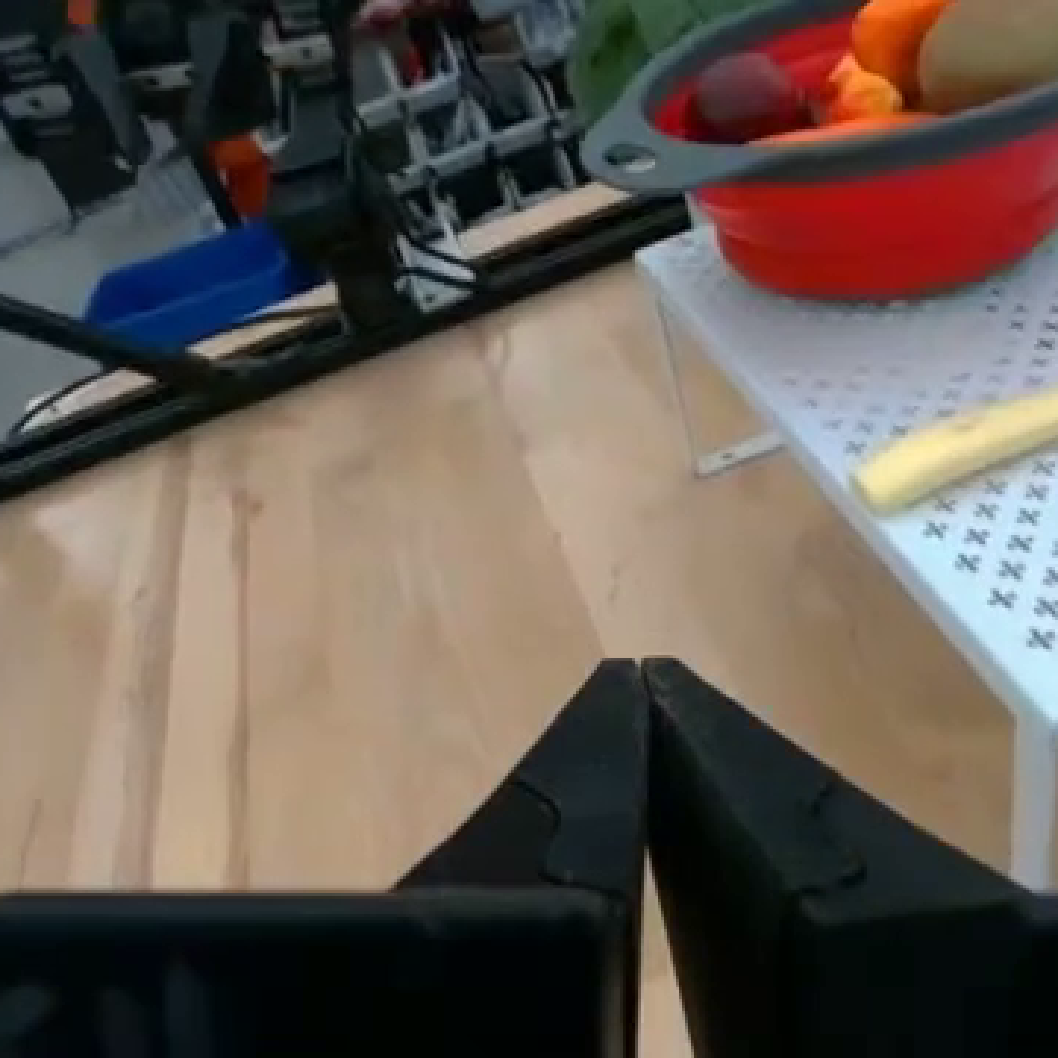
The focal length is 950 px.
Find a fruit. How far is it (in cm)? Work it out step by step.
Location: (750, 107)
Endpoints: (692, 98), (803, 98)
Apparent size = 803 - 692 = 111 px
Actual size ≈ 4.6 cm
Distance from the camera = focal length * actual size / apparent size = 950 * 4.6 / 111 = 39.4 cm
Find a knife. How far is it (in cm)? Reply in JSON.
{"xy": [991, 436], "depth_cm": 27.8}
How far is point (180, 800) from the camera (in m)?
0.465
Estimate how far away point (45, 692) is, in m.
0.559
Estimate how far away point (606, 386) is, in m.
0.638
